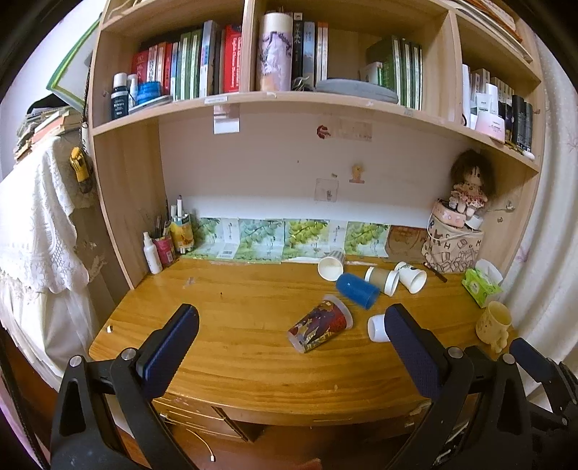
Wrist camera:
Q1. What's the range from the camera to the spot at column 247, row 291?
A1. 56.8 centimetres

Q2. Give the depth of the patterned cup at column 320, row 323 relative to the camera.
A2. 39.9 centimetres

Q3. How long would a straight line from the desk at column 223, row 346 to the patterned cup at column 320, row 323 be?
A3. 20.6 centimetres

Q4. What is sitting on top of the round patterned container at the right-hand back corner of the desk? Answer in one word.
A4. Doll

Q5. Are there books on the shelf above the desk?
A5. Yes, several

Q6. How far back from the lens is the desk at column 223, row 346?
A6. 41.1 centimetres

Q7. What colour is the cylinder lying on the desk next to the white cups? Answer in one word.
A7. Blue

